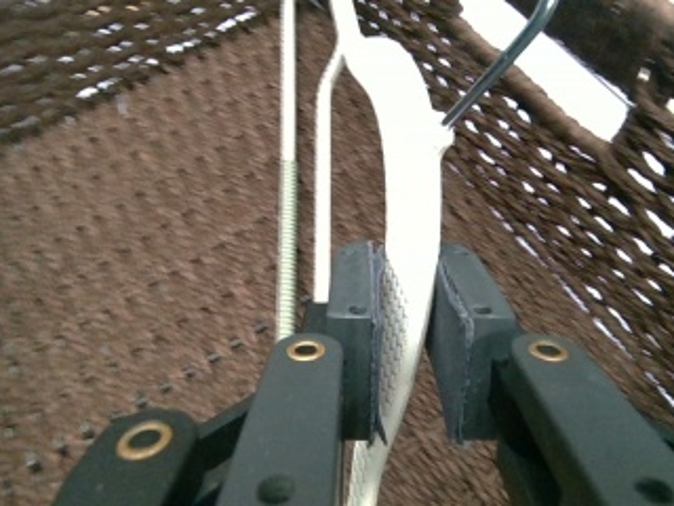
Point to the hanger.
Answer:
(403, 135)

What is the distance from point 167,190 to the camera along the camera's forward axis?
0.242 metres

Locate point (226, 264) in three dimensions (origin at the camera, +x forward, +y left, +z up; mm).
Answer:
(221, 53, -6)

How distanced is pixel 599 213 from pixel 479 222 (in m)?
0.062

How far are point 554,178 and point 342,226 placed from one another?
0.097 meters

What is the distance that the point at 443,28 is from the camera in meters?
0.186

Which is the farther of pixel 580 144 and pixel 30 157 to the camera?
pixel 30 157

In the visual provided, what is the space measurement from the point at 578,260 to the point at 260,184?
0.154 metres

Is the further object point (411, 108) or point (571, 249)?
point (571, 249)

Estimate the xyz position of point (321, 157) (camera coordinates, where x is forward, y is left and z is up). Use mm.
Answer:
(241, 8, 51)

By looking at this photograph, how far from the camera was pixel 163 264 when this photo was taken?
22.5cm

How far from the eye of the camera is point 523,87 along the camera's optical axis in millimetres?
163

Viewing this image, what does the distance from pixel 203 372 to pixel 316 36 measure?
0.204 m

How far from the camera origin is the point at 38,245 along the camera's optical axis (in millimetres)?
237

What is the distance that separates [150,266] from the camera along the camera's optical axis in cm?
22.5

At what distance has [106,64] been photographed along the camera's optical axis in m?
0.263

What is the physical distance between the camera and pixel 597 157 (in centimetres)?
14.6

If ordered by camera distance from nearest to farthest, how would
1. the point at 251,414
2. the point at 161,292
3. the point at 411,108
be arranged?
1. the point at 251,414
2. the point at 411,108
3. the point at 161,292
